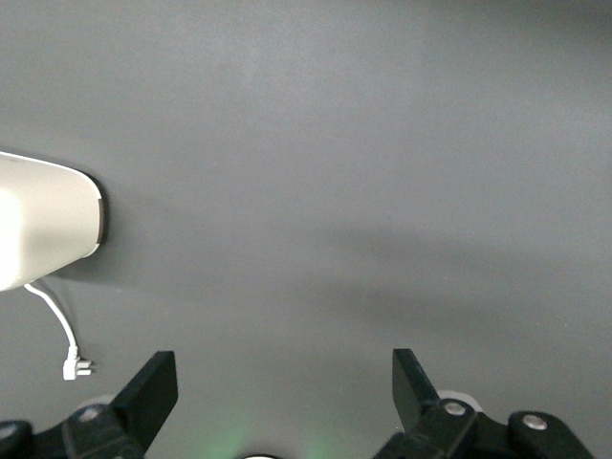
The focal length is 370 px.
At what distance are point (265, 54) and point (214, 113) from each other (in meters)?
0.102

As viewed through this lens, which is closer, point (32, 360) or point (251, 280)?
point (251, 280)

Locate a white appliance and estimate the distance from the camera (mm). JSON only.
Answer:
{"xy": [48, 225], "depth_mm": 439}

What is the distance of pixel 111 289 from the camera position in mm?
588

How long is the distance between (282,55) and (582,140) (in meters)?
0.402

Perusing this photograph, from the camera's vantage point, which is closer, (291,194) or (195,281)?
(291,194)

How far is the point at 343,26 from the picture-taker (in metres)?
0.460

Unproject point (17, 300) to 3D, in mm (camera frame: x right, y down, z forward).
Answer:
(-481, 111, 607)

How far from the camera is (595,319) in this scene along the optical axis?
0.537 meters

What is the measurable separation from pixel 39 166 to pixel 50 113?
8.1 cm

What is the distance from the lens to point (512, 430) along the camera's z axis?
9.7 centimetres

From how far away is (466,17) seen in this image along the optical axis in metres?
0.447

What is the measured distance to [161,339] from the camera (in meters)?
0.608

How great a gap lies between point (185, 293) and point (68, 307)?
0.206 meters

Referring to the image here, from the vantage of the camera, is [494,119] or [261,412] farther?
[261,412]

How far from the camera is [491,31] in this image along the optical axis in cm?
44.8

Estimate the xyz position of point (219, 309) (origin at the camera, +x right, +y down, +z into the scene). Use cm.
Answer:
(-14.1, 11.9, 58.3)

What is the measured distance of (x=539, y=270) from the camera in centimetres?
52.4
